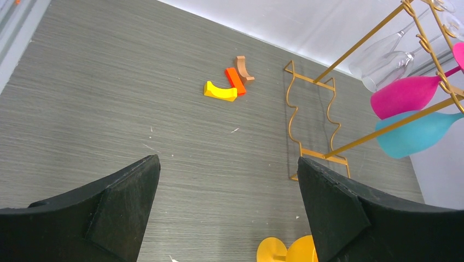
Is the rack at column 453, row 91 found on the right side of the jaws from the camera's view? Answer: Yes
How much more must the gripper move forward for its fingers to be level with the rack at column 453, row 91, in inches? Answer: 6.9 inches or so.
